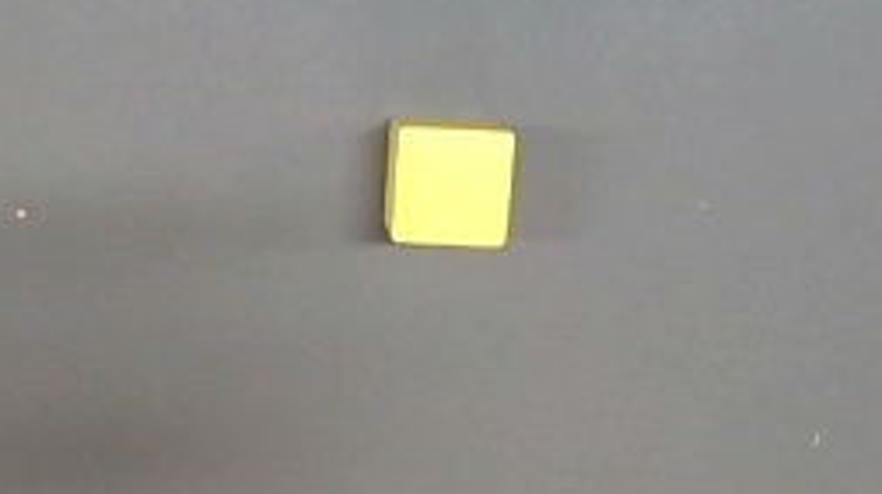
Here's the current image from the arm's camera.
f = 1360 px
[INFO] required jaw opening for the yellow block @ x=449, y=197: 0.052 m
